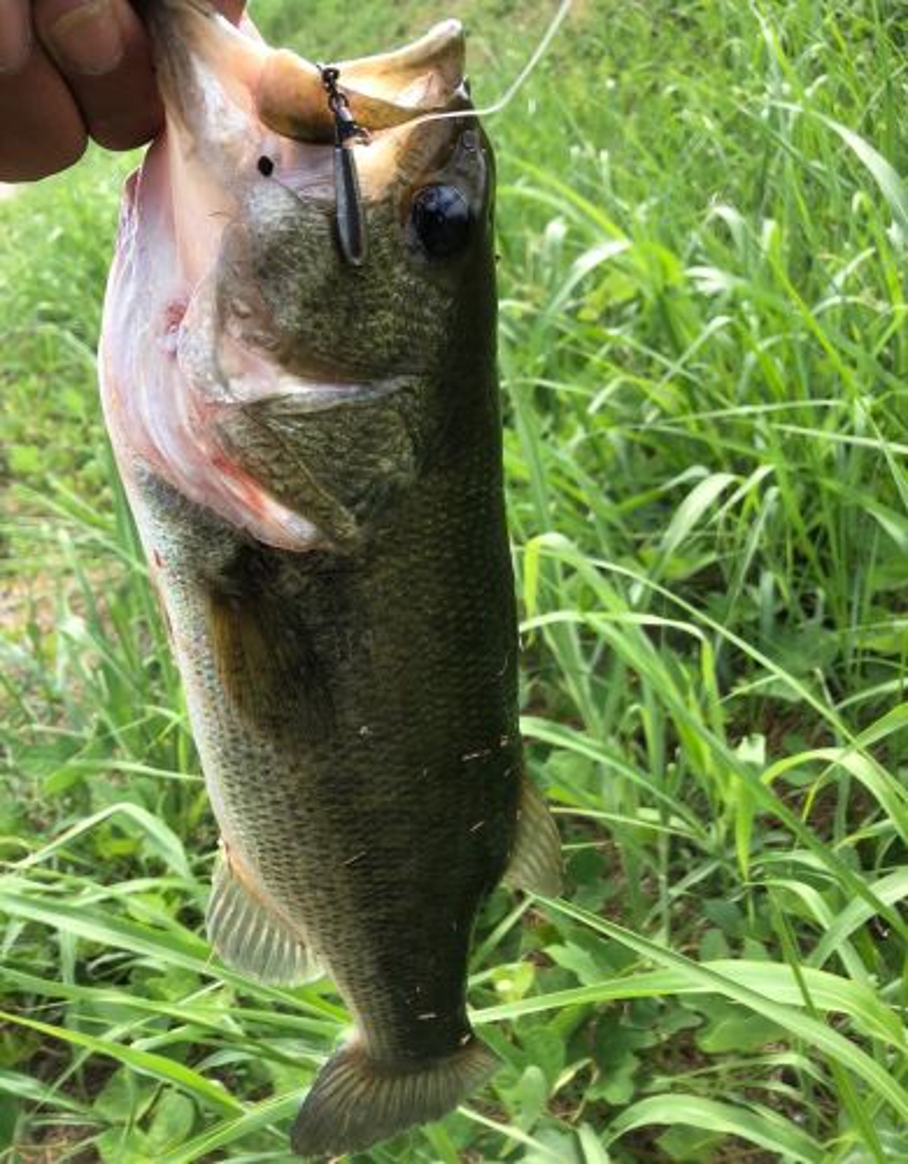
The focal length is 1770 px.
how far away is the fishing lure from the camera in this shot
Roughly 0.462 m
How far apart are the point at <238, 320> and the fishing lure seen at <345, 171> in real space, point to point?
Roughly 0.049 m
Quick one: depth of the point at <233, 746>?
Roughly 0.514 m
what is distance of the point at <238, 320> to the camera
Roughly 0.475 m
Please give distance of the point at <376, 855> from the point at <292, 247>.
Roughly 0.180 m
Find the distance between the point at <292, 247> and the camera.
Roughly 0.472 m
camera to the point at <376, 855> distance pls
Roughly 0.527 m
